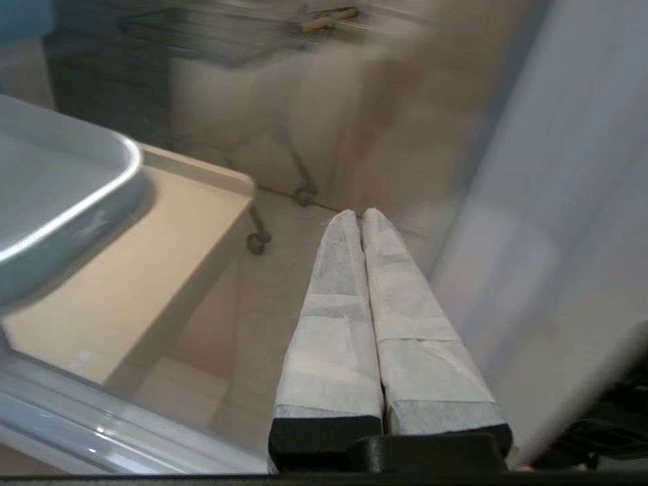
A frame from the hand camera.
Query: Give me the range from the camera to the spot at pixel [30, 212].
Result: 59.5 centimetres.
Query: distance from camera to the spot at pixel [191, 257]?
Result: 58.7 centimetres.
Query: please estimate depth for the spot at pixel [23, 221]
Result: 57.8 centimetres.
